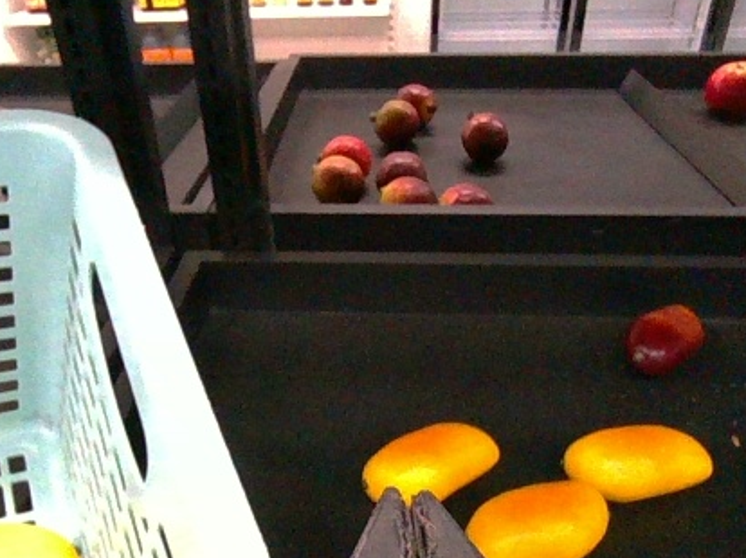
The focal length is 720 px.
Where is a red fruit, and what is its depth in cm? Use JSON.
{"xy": [667, 337], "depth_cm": 73.8}
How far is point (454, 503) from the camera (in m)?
0.607
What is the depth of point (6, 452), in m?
0.418
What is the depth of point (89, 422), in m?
0.338
